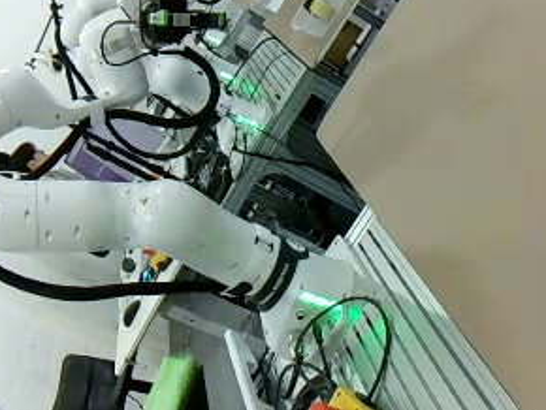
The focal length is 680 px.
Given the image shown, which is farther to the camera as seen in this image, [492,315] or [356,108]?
[356,108]

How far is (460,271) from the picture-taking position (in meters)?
0.673

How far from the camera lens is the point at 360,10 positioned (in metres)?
2.151

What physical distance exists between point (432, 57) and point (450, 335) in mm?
405

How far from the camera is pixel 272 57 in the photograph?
256.9 cm

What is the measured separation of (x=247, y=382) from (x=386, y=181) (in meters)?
0.512

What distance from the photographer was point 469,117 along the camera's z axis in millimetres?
795

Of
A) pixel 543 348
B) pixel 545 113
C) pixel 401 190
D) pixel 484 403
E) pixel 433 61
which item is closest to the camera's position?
pixel 543 348

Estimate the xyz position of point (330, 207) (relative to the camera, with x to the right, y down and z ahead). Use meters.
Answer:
(0.210, 0.011, 2.511)

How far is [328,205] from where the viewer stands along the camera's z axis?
2504 mm

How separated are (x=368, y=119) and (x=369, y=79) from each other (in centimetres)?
11.3

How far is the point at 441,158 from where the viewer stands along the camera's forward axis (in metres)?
0.809

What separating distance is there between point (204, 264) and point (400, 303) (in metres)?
0.305

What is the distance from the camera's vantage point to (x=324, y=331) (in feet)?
3.622

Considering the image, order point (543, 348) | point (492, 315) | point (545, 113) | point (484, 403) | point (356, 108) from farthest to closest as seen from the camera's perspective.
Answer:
point (356, 108) → point (484, 403) → point (545, 113) → point (492, 315) → point (543, 348)

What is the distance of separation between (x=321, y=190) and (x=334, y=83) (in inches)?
14.34

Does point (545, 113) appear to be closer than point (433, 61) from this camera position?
Yes

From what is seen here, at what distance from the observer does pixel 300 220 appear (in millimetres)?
2504

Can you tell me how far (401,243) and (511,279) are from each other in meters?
0.218

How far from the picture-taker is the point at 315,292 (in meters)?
1.096

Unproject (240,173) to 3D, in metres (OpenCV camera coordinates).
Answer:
(-0.105, -0.097, 2.156)

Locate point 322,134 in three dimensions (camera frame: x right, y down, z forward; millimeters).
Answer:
(88, -127, 1218)
